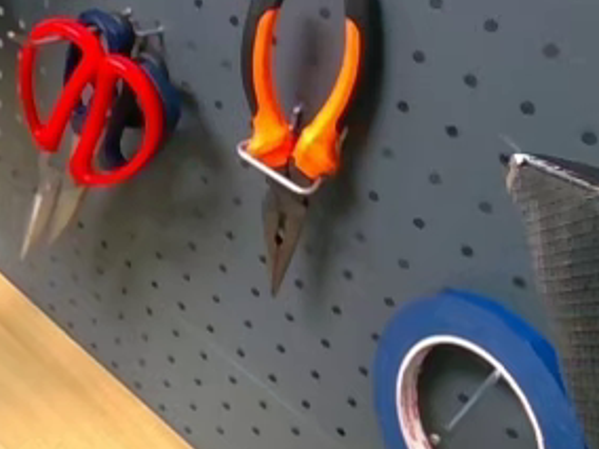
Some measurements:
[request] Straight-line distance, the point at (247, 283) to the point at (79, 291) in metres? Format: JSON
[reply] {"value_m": 0.174}
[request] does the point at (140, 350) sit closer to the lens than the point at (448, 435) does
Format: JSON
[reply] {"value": false}
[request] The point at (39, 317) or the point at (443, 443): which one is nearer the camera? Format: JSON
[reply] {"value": "point at (443, 443)"}
